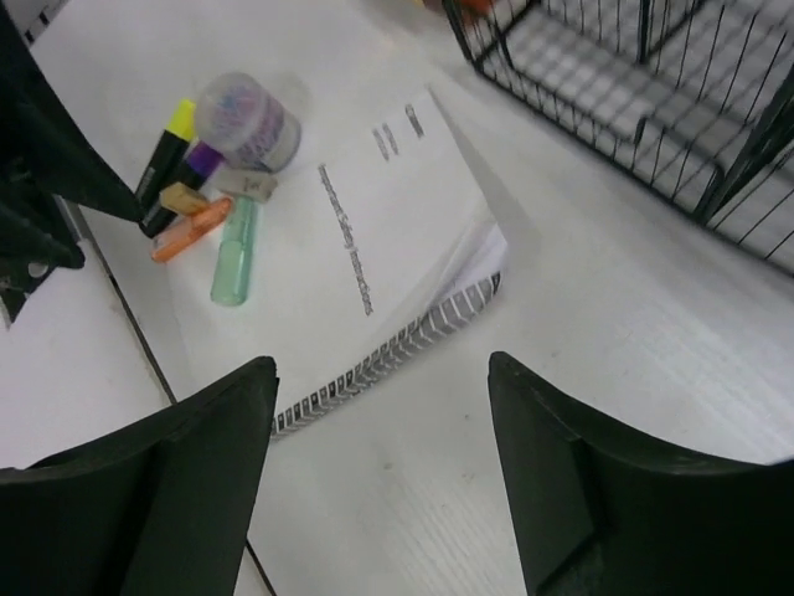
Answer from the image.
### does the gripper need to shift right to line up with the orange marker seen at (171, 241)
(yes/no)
no

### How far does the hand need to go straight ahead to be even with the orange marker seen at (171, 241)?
That'd be 218 mm.

